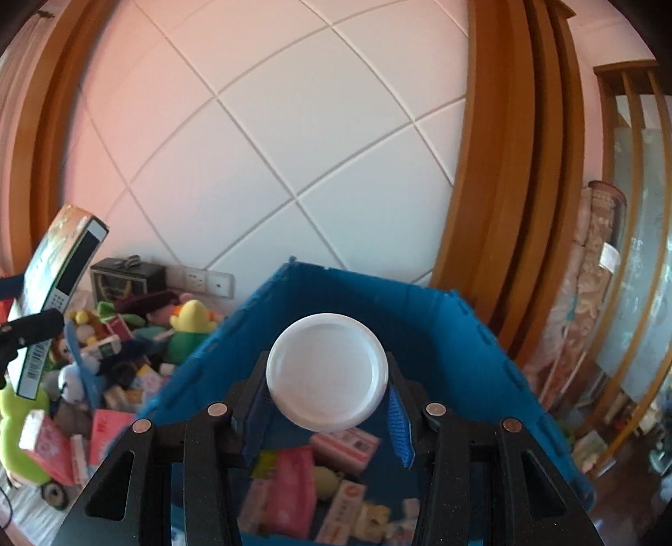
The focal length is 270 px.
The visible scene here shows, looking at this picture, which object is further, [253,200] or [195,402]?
[253,200]

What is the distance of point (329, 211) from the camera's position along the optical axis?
2.463ft

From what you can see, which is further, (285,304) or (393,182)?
(393,182)

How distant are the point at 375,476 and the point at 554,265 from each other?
81.4cm

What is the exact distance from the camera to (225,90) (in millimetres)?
617

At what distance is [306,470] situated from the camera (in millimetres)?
347

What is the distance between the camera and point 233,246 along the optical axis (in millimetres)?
767

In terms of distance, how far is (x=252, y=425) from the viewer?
73mm

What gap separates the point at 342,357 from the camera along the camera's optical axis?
0.099 meters

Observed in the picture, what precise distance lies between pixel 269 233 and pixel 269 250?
0.171 feet

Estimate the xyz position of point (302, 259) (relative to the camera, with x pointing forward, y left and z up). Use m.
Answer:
(0.790, 0.100, 0.039)

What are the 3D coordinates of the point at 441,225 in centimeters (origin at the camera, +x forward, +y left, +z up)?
(77.3, -32.6, 15.0)

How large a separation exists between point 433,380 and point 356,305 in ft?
0.828

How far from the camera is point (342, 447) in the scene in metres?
0.407

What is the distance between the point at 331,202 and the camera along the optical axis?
744 mm

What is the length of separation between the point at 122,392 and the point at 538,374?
1290 mm

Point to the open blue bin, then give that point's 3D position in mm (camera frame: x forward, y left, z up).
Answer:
[453, 339], at (500, -244, -133)

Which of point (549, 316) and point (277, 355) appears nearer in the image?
point (277, 355)

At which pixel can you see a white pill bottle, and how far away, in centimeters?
(327, 371), 9.6 centimeters
